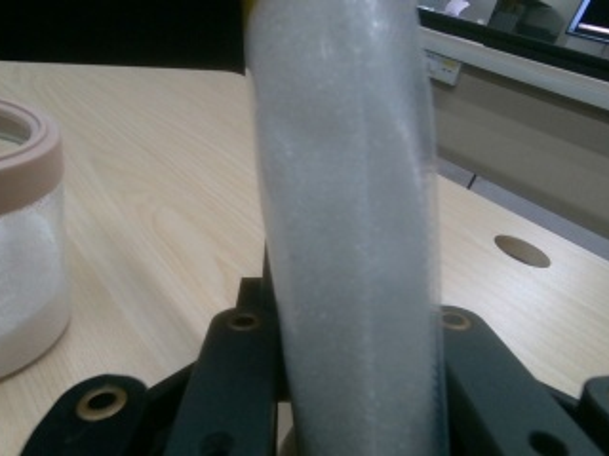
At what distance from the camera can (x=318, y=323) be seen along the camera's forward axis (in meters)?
0.063

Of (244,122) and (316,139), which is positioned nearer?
(316,139)

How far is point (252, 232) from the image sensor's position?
0.967 feet

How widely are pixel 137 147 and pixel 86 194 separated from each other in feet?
0.321

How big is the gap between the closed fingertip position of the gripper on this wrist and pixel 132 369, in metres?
0.116

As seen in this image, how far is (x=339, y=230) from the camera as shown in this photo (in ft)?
0.200

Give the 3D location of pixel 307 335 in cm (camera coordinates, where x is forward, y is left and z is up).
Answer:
(6.4, 0.0, -1.7)

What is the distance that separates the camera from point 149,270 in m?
0.234

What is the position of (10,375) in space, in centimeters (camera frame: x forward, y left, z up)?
(16.1, 11.9, -6.0)

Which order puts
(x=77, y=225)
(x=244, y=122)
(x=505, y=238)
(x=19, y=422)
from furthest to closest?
(x=244, y=122), (x=505, y=238), (x=77, y=225), (x=19, y=422)

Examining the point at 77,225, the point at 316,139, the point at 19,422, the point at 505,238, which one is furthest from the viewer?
the point at 505,238

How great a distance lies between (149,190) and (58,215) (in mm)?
155

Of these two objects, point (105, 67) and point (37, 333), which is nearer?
point (37, 333)

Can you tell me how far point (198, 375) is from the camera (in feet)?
0.207

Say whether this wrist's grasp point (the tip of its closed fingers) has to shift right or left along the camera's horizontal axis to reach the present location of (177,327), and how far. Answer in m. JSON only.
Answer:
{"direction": "left", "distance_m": 0.067}

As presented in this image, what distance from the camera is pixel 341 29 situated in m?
0.058

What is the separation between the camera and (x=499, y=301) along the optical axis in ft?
0.983

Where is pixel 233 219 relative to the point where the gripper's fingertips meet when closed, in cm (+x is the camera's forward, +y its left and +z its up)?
(19.1, 5.6, 1.3)

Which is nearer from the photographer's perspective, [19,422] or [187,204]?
[19,422]

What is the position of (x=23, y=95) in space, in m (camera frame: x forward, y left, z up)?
(0.401, 0.283, 0.134)

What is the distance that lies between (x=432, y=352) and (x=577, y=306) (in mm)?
315

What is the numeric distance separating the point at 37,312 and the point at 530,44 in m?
1.158

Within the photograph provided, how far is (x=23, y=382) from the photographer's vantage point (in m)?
0.159

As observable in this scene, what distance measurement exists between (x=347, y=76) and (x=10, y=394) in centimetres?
17.6

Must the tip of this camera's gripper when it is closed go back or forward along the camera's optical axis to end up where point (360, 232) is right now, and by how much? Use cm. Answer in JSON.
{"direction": "back", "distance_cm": 5.2}

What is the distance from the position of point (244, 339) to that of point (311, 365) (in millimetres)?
14

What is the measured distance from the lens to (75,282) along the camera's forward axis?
8.35 inches
